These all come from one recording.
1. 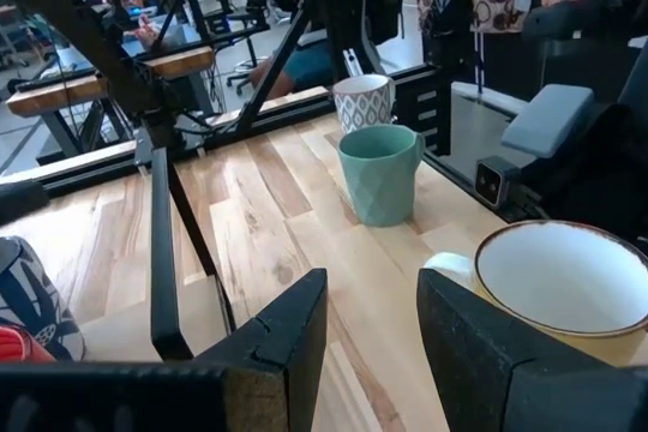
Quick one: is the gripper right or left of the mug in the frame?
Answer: left
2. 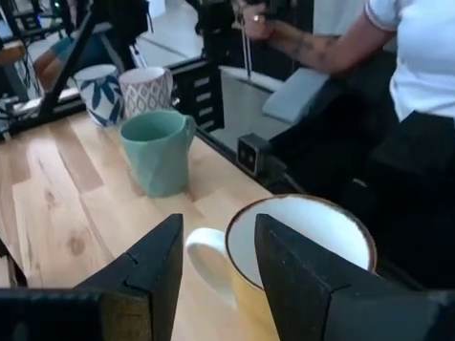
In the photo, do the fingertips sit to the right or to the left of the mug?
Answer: right
